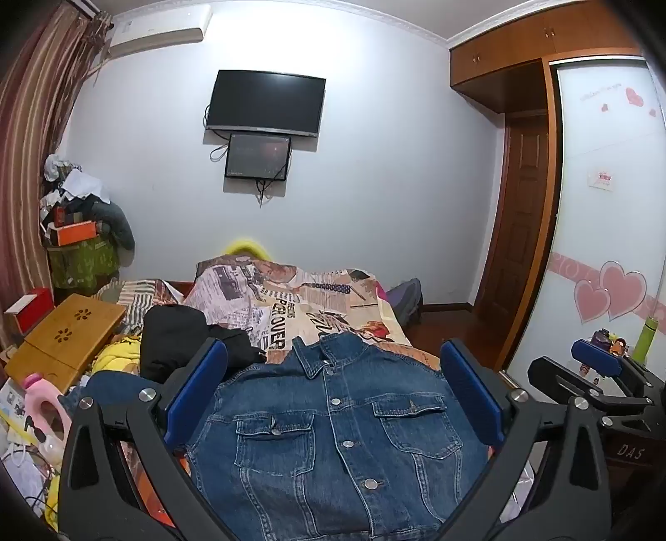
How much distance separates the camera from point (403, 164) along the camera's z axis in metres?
1.76

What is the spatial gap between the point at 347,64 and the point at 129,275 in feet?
7.34

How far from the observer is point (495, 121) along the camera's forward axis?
182.5 cm

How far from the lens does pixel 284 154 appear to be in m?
1.47

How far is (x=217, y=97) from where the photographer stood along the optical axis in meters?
1.23

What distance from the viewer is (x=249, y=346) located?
0.63m

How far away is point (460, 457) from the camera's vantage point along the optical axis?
0.26 m

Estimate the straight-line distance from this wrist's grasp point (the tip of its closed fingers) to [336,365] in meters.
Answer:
0.44

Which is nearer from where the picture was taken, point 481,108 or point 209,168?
point 209,168

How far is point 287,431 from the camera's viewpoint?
339mm

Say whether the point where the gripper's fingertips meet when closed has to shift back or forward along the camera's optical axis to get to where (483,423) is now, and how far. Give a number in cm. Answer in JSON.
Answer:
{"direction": "back", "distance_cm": 6.3}

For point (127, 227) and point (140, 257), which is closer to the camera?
point (127, 227)

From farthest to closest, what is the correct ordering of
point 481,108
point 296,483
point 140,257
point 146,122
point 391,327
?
point 481,108
point 140,257
point 146,122
point 391,327
point 296,483

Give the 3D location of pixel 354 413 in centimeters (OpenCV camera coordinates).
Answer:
(3.6, 24.1, 37.8)

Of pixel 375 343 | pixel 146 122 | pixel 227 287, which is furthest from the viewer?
pixel 146 122

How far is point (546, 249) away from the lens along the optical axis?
1.00 meters

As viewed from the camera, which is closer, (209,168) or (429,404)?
(429,404)

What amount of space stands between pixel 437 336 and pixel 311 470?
180.5 centimetres

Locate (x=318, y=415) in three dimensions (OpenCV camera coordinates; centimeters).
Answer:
(-2.5, 24.7, 38.0)

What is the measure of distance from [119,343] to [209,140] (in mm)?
1403

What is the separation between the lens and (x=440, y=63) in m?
1.52

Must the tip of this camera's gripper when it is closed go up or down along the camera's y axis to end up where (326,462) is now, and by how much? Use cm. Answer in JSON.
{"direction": "down", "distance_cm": 23.1}

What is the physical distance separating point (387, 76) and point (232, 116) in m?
1.16

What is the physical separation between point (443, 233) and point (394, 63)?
4.888 ft

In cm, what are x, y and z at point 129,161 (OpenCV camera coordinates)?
(-141.7, -74.9, 123.1)

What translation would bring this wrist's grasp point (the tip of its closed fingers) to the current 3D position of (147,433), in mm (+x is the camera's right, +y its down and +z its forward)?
(-53, 13, -84)

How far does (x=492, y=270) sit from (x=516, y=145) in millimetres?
1231
